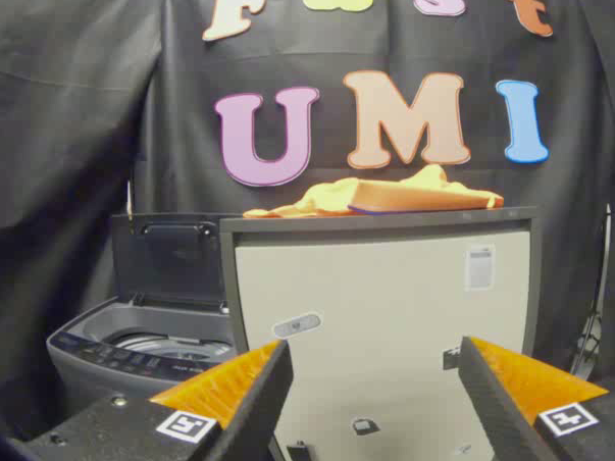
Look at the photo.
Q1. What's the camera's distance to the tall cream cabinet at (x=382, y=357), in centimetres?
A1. 36.0cm

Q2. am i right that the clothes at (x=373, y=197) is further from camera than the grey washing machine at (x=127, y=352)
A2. no

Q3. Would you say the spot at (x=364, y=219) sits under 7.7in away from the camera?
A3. no

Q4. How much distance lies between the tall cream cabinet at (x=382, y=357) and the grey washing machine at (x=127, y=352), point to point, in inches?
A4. 20.2in

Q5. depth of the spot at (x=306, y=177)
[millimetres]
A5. 883mm

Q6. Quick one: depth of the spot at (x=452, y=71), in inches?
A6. 30.8in

